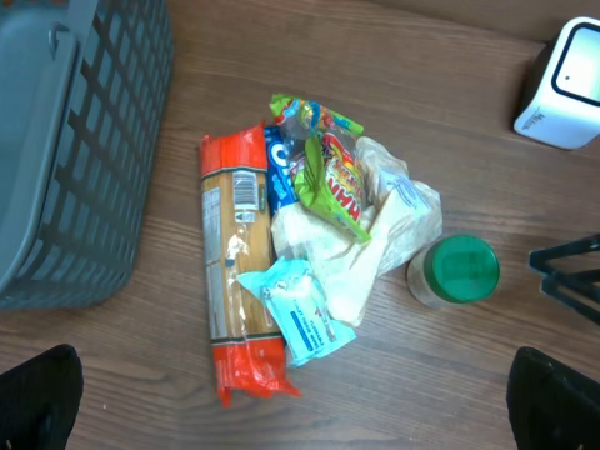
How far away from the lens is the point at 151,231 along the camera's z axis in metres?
0.47

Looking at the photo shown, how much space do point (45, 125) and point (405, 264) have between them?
0.38 metres

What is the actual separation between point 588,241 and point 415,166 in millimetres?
226

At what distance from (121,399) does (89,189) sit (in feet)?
0.83

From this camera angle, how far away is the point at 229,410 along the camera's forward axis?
424mm

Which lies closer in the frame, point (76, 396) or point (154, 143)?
point (76, 396)

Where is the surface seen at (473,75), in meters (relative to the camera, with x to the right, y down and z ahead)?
(0.232, -0.200, 0.548)

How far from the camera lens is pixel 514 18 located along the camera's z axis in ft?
1.79

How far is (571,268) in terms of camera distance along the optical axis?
476 mm

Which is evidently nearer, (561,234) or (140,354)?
(140,354)

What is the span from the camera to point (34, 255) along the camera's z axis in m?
0.23

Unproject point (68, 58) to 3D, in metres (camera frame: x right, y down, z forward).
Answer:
(-0.125, -0.090, 0.215)

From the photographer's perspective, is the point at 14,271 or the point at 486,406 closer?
the point at 14,271

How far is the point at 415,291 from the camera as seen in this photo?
45.0 centimetres

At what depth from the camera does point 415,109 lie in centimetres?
53.0

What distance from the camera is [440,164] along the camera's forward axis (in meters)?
0.51

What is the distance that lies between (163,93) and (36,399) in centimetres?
43.7
